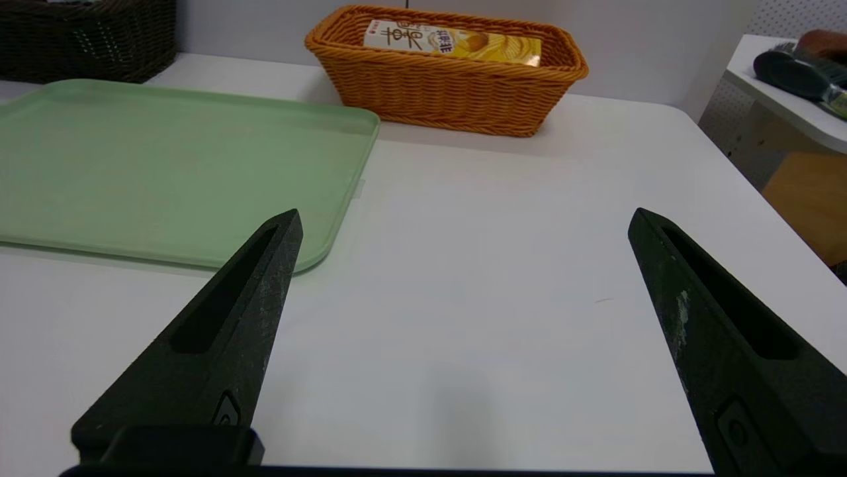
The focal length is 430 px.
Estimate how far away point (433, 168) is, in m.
0.426
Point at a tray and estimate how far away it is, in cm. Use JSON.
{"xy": [148, 169], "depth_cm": 38.0}
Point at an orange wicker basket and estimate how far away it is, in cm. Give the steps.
Location: (421, 88)
Endpoints: (318, 58), (572, 84)
Size in the image = sqrt((572 - 318)**2 + (84 - 58)**2) = 255 px
Real size ~ 25.7 cm
Depth = focal length * real size / size in the image = 430 * 25.7 / 255 = 43.3 cm
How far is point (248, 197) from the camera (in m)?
0.361
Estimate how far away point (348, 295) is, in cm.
29.0
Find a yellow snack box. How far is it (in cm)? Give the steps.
Location: (392, 35)
Endpoints: (366, 31), (540, 53)
Size in the image = sqrt((540 - 366)**2 + (53 - 31)**2) = 175 px
Real size ~ 20.6 cm
Depth = focal length * real size / size in the image = 430 * 20.6 / 175 = 50.6 cm
